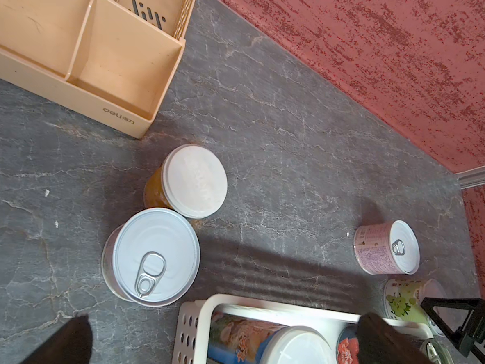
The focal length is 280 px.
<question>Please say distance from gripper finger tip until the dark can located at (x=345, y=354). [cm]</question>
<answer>Approximately 35.5 centimetres.</answer>
